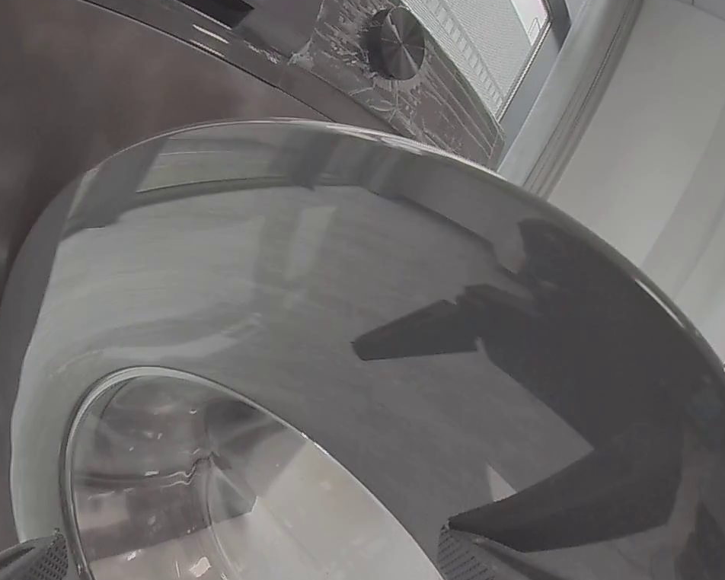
Q: Need to know the nearer one: the spot at pixel (154, 30) or the spot at pixel (556, 146).
A: spot at pixel (154, 30)
Q: Tell me: the spot at pixel (547, 152) or the spot at pixel (398, 92), which is nearer the camera?
A: spot at pixel (398, 92)
Q: the depth at the spot at pixel (424, 48) in cm? Number only.
A: 31.7
